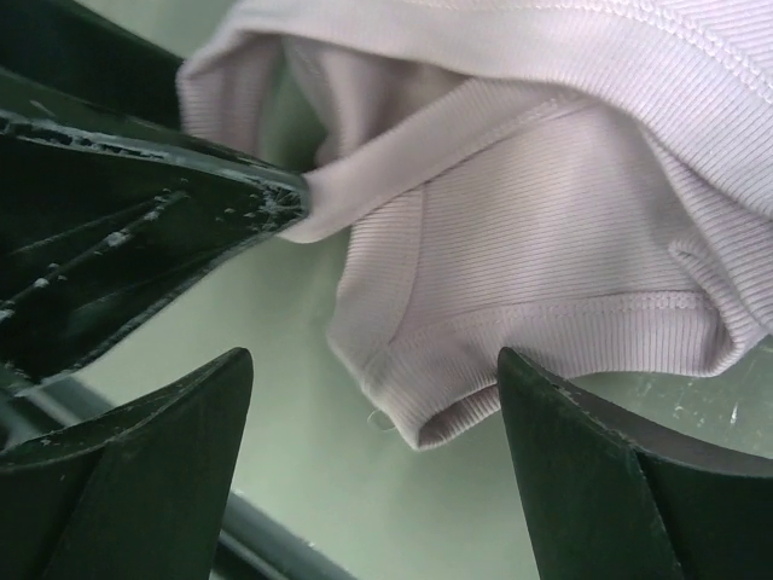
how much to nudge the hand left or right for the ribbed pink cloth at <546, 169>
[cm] 5.0 right
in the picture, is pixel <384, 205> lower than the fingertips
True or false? False.
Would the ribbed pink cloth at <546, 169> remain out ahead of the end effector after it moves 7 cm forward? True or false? False.
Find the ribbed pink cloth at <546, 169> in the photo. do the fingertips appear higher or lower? Lower.
